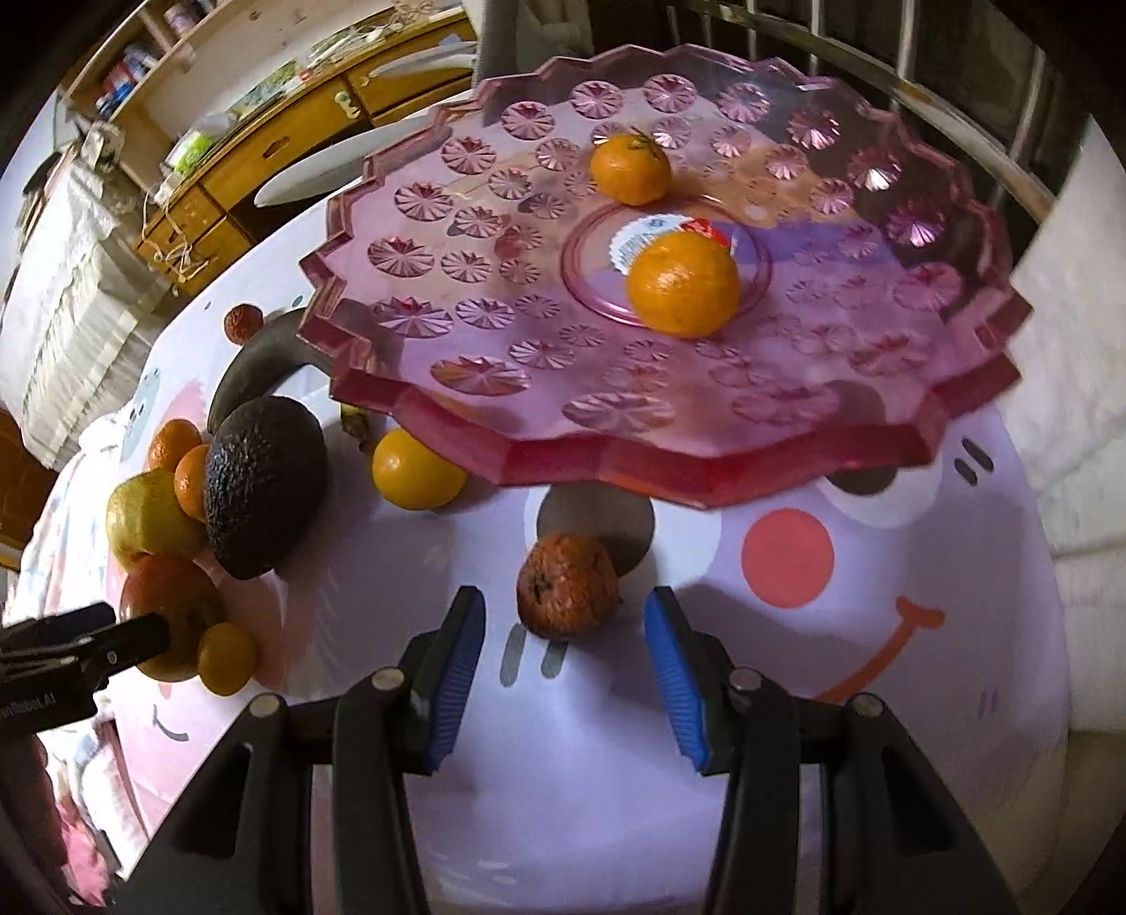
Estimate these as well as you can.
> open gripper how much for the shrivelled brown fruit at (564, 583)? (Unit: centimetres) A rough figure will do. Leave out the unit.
3
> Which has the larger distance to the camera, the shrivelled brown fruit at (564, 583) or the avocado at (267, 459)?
avocado
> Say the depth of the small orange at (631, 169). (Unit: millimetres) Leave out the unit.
160
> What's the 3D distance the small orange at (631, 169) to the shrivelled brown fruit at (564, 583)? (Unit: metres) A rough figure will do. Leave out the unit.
0.18
